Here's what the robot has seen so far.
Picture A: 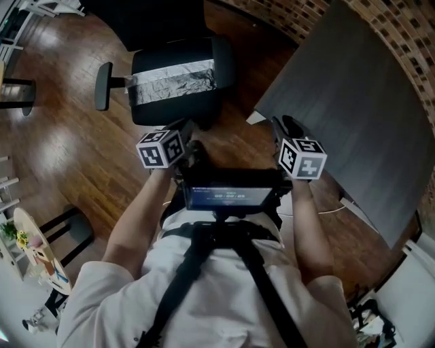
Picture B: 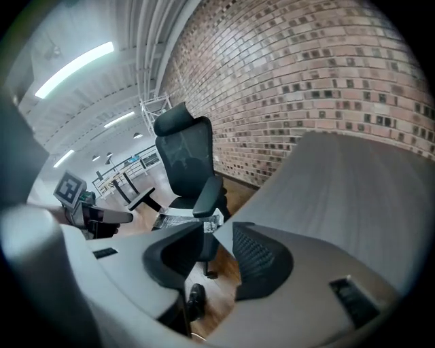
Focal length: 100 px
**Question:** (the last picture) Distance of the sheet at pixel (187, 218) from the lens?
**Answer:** 23.8 inches

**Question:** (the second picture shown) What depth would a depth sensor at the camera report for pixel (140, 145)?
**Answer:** 156.9 inches

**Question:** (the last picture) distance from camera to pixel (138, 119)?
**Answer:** 143.4 inches

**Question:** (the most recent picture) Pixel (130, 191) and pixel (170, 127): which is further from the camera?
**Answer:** pixel (130, 191)

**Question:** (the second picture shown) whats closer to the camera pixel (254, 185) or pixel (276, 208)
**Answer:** pixel (276, 208)

